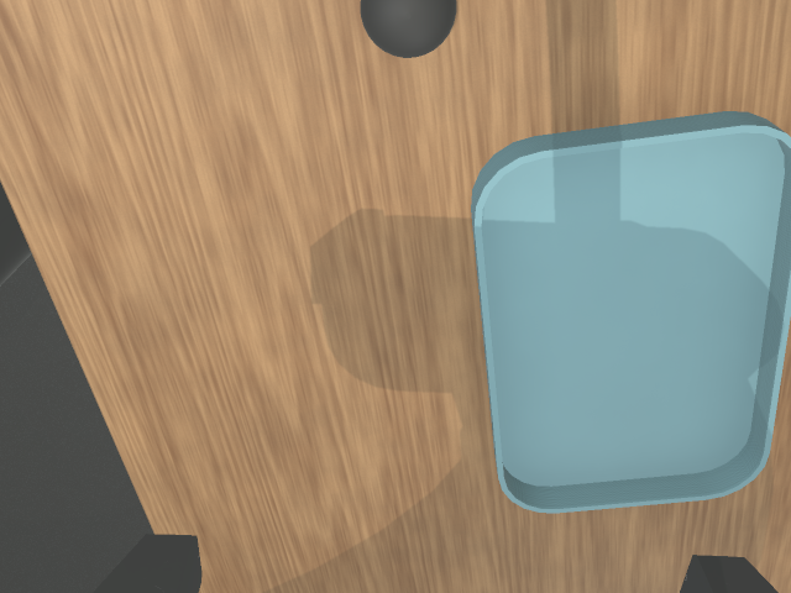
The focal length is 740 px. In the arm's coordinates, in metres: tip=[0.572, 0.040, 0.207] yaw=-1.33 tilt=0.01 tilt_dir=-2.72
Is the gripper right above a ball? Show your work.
Ball: at (408, 25)
Where the gripper would land: (418, 81)
Gap right in the image ≈ -0.007 m
Gap up in the image ≈ 0.035 m
Image right, in the arm's axes = (cos(yaw), sin(yaw)) = (cos(-1.33), sin(-1.33)) = (0.238, -0.971)
Image up, in the arm's axes = (-sin(yaw), cos(yaw)) = (0.971, 0.238)
Move = gap right * image right + gap up * image up = -0.007 * (0.238, -0.971) + 0.035 * (0.971, 0.238) = (0.032, 0.015) m
New position = tip + move = (0.572, 0.040) + (0.032, 0.015) = (0.604, 0.055) m
Length of the move = sqrt(0.032^2 + 0.015^2) = 0.035 m
Lined up (within 0.02 m)? 0.035 >= 0.02, so no
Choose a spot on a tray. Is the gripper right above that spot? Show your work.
Tray: at (634, 309)
Where the gripper would land: (418, 81)
Gap right in the image ≈ 0.132 m
Gap up in the image ≈ -0.124 m
Image right, in the arm's axes = (cos(yaw), sin(yaw)) = (cos(-1.33), sin(-1.33)) = (0.238, -0.971)
Image up, in the arm's axes = (-sin(yaw), cos(yaw)) = (0.971, 0.238)
Move = gap right * image right + gap up * image up = 0.132 * (0.238, -0.971) + (-0.124) * (0.971, 0.238) = (-0.089, -0.158) m
New position = tip + move = (0.572, 0.040) + (-0.089, -0.158) = (0.483, -0.118) m
Length of the move = sqrt((-0.089)^2 + (-0.158)^2) = 0.181 m
Lined up (within 0.02 m)? 0.181 >= 0.02, so no
